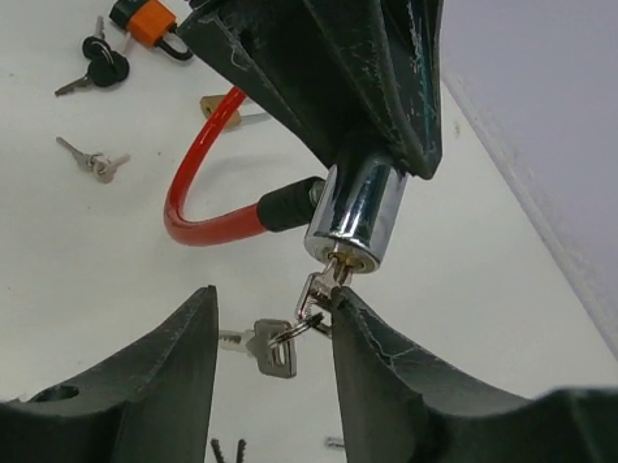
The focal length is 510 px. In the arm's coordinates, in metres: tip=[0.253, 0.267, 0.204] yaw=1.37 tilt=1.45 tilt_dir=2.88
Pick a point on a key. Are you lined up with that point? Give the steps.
Key: pixel (320, 293)
Going straight down, the gripper lands at: (114, 418)
Error right in the image ≈ 0.010 m
Error up in the image ≈ -0.001 m
Image right, in the arm's axes = (cos(yaw), sin(yaw)) = (cos(1.37), sin(1.37)) = (0.199, 0.980)
Image up, in the arm's axes = (-sin(yaw), cos(yaw)) = (-0.980, 0.199)
Move = error right × image right + error up × image up = 0.010 × (0.199, 0.980) + (-0.001) × (-0.980, 0.199) = (0.003, 0.010) m
New position = tip + move = (0.253, 0.267) + (0.003, 0.010) = (0.256, 0.277) m
Distance to move = √(0.003² + 0.010²) = 0.010 m
Lined up (within 0.02 m)? 0.010 < 0.02, so yes
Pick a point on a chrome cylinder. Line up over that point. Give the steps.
Chrome cylinder: pixel (358, 212)
Going straight down, the gripper lands at: (114, 418)
Error right in the image ≈ 0.015 m
Error up in the image ≈ 0.020 m
Image right, in the arm's axes = (cos(yaw), sin(yaw)) = (cos(1.37), sin(1.37)) = (0.199, 0.980)
Image up, in the arm's axes = (-sin(yaw), cos(yaw)) = (-0.980, 0.199)
Move = error right × image right + error up × image up = 0.015 × (0.199, 0.980) + 0.020 × (-0.980, 0.199) = (-0.017, 0.019) m
New position = tip + move = (0.253, 0.267) + (-0.017, 0.019) = (0.236, 0.286) m
Distance to move = √((-0.017)² + 0.019²) = 0.025 m
Lined up to begin with (within 0.02 m)? 0.025 ≥ 0.02, so no
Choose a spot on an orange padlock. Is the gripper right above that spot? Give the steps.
Orange padlock: pixel (147, 20)
Going straight down, the gripper lands at: (114, 418)
Error right in the image ≈ -0.031 m (as if seen from straight overhead; perspective puts the point's pixel right of the landing spot)
Error up in the image ≈ 0.315 m
Image right, in the arm's axes = (cos(yaw), sin(yaw)) = (cos(1.37), sin(1.37)) = (0.199, 0.980)
Image up, in the arm's axes = (-sin(yaw), cos(yaw)) = (-0.980, 0.199)
Move = error right × image right + error up × image up = -0.031 × (0.199, 0.980) + 0.315 × (-0.980, 0.199) = (-0.315, 0.032) m
New position = tip + move = (0.253, 0.267) + (-0.315, 0.032) = (-0.062, 0.299) m
Distance to move = √((-0.315)² + 0.032²) = 0.317 m
Lined up (within 0.02 m)? 0.317 ≥ 0.02, so no
